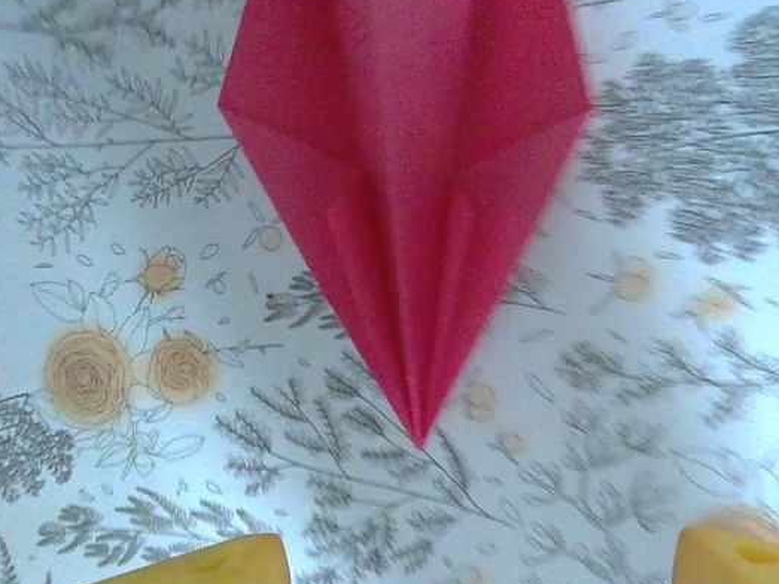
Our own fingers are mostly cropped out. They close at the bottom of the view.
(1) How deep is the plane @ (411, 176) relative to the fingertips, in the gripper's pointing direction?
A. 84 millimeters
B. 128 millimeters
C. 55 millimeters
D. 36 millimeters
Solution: B
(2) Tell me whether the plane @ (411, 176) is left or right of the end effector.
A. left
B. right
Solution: A
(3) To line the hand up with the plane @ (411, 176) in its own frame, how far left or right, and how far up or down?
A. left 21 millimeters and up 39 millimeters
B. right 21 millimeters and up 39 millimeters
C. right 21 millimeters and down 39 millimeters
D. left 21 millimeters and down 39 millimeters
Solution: A
